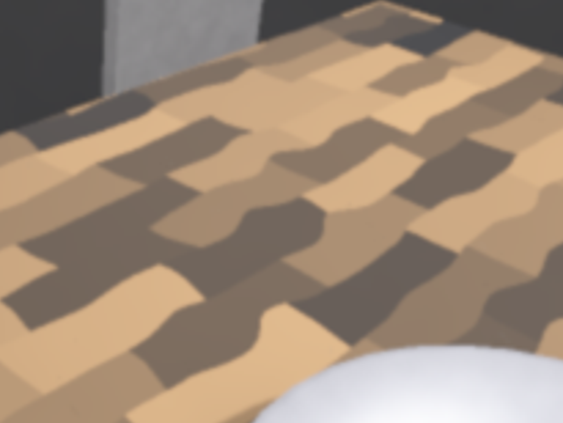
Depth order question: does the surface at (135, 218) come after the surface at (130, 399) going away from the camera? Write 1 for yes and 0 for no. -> 1
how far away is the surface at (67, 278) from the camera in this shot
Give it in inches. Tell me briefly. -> That's 14.1 in.
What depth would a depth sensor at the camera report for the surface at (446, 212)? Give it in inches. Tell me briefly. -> The depth is 17.6 in.
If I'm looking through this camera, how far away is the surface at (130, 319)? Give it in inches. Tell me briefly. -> The depth is 13.5 in.
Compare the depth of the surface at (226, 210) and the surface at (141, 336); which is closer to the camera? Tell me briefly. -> the surface at (141, 336)
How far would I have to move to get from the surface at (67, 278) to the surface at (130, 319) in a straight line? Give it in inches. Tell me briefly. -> 1.4 in
